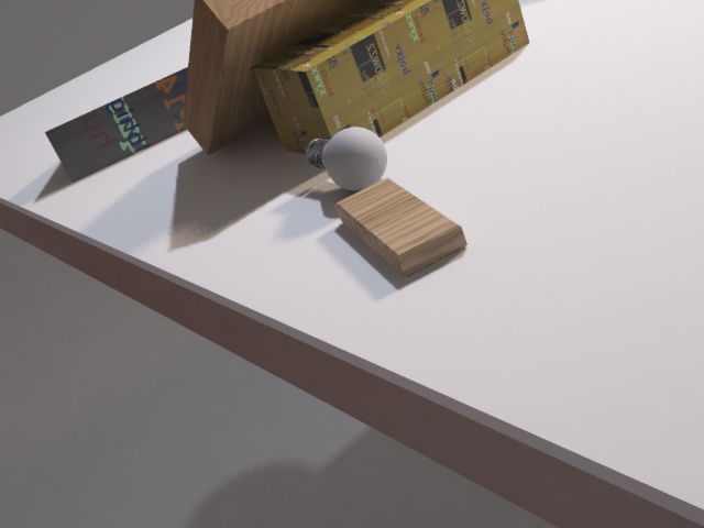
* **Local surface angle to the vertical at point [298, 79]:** 0 degrees
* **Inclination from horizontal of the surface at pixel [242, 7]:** 50 degrees
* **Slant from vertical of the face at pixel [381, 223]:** 90 degrees
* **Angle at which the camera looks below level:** 27 degrees
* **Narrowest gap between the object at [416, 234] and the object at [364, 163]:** 0.9 cm
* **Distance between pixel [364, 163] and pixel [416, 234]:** 6.1 cm
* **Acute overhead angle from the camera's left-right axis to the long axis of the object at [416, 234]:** 68 degrees
